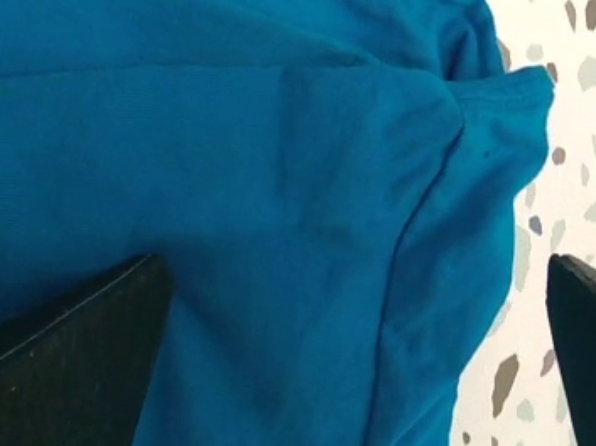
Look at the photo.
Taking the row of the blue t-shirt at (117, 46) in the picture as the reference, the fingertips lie below it.
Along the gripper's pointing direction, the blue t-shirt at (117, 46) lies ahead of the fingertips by 2.7 cm.
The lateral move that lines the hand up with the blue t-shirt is 4.8 cm to the left.
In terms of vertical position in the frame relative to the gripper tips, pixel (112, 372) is further down.
